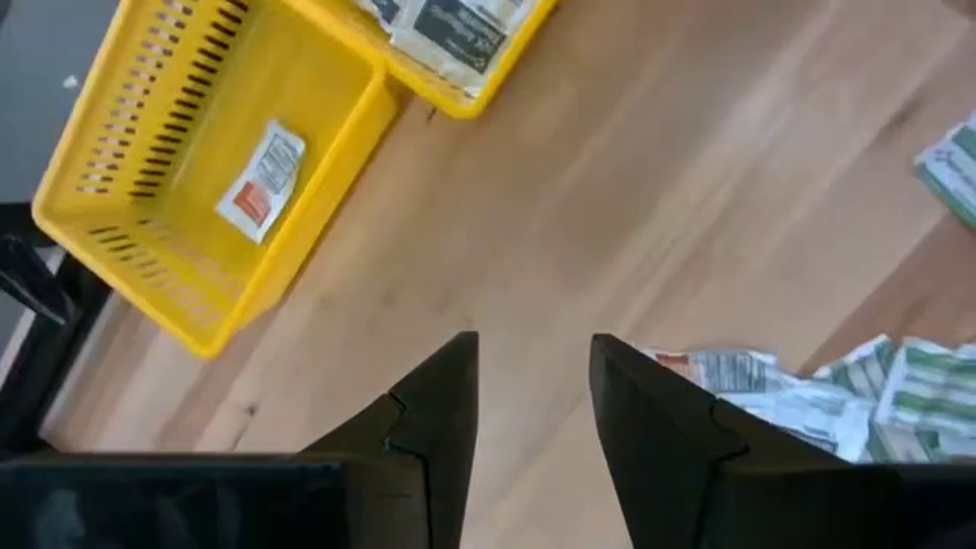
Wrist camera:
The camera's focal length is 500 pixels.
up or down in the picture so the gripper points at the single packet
up

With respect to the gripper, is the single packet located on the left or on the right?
left

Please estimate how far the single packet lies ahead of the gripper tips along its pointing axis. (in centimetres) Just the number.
16.3

